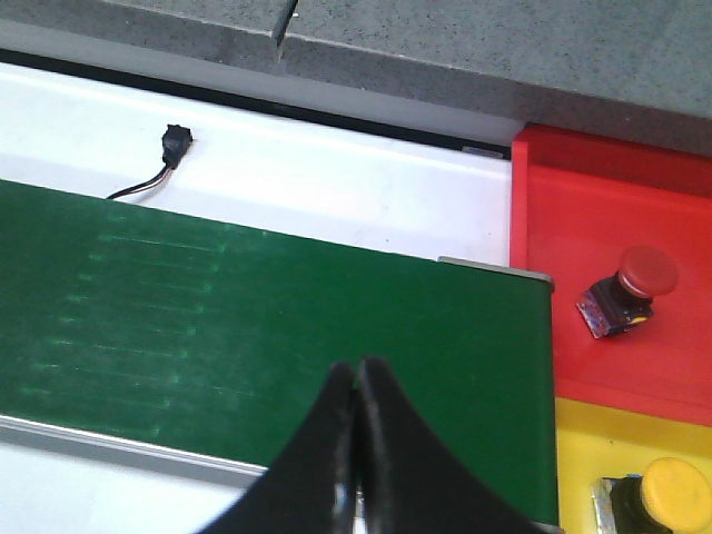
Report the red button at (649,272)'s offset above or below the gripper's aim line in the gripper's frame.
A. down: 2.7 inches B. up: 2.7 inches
A
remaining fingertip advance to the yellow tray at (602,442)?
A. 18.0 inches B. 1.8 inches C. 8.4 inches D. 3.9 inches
C
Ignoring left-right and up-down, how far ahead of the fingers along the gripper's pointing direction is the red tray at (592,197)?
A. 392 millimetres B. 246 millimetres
A
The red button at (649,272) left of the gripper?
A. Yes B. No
B
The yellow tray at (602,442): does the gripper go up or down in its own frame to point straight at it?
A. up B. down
B
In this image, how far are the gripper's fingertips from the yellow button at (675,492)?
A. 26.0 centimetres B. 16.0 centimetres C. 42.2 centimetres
A
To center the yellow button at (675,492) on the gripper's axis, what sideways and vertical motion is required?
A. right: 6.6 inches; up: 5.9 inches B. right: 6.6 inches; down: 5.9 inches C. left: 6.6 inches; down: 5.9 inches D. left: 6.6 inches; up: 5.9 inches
B
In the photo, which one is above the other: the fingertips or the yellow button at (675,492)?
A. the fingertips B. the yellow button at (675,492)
A
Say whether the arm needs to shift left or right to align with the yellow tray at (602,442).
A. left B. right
B
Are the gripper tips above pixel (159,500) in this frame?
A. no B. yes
B
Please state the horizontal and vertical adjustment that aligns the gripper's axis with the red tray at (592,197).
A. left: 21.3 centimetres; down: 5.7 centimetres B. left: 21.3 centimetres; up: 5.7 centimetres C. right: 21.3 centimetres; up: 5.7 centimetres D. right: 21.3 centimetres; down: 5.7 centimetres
D
